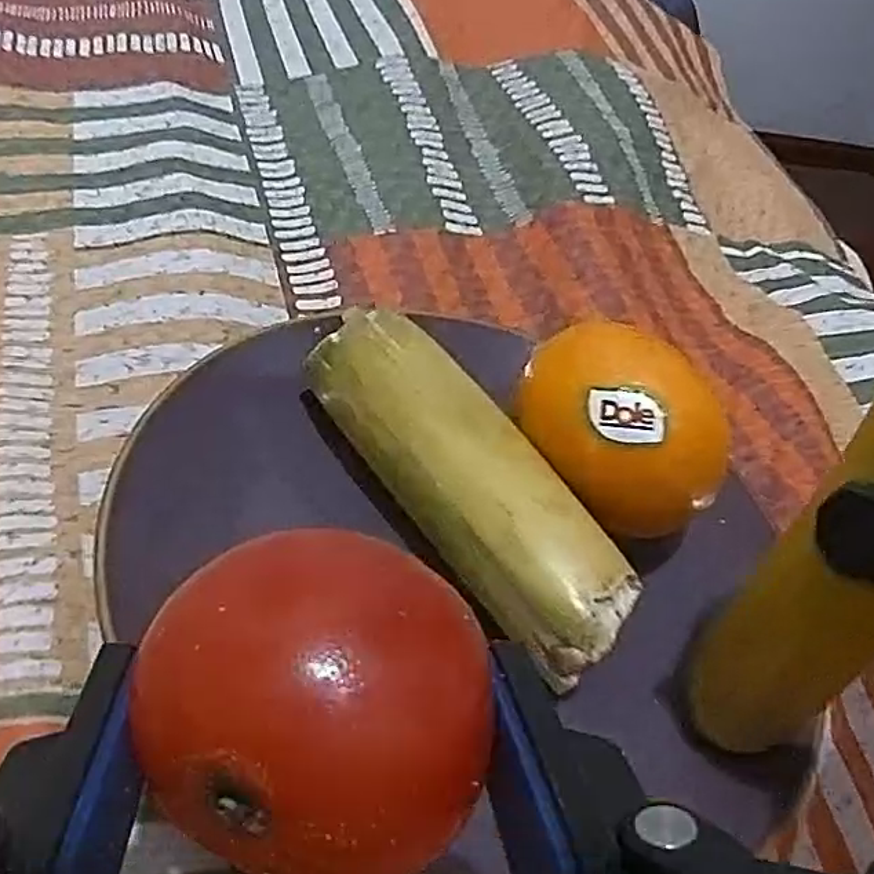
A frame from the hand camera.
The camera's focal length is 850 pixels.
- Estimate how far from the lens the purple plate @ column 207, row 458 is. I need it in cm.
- 21.5 cm
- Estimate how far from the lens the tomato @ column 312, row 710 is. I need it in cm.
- 8.9 cm
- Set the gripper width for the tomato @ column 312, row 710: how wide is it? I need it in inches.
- 1.8 in
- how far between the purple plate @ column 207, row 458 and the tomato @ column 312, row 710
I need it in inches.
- 5.2 in
